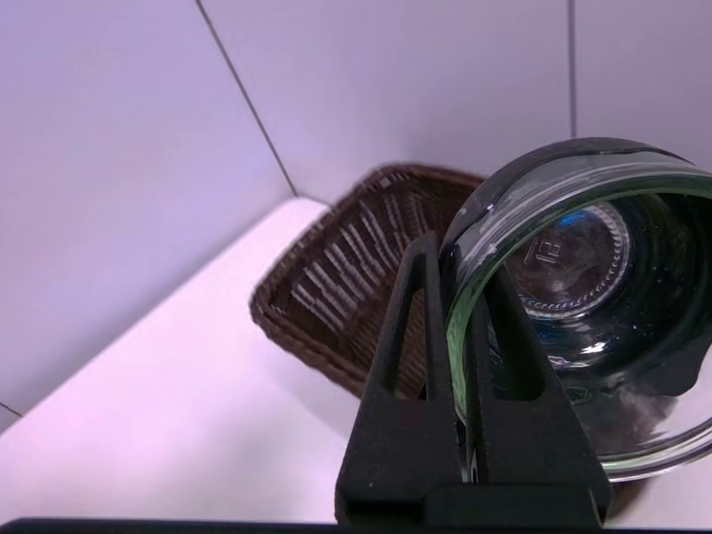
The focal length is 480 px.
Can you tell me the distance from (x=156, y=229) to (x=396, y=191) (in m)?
0.30

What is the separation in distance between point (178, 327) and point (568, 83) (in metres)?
0.46

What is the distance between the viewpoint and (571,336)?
4.60 inches

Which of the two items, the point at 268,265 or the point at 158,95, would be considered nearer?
the point at 158,95

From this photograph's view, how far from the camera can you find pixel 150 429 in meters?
0.46

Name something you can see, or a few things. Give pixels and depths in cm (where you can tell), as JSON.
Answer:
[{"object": "dark brown woven basket", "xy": [348, 275], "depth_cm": 43.9}, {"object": "clear glass cup", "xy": [630, 304]}]

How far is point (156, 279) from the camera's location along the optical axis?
0.60 meters

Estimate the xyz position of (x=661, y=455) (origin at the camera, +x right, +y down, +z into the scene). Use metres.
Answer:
(0.074, 0.046, 0.109)

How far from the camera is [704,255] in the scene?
9.7 centimetres

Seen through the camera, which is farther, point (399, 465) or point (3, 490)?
point (3, 490)

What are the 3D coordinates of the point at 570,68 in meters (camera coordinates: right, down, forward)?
(0.131, -0.121, 0.280)

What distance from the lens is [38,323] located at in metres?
0.53

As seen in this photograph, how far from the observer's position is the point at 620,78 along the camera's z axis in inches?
10.36

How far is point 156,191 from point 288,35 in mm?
230

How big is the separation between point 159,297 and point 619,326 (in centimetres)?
58.1

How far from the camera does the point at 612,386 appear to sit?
11.2cm

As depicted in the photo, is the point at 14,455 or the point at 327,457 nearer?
the point at 327,457

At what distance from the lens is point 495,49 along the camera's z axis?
1.015ft
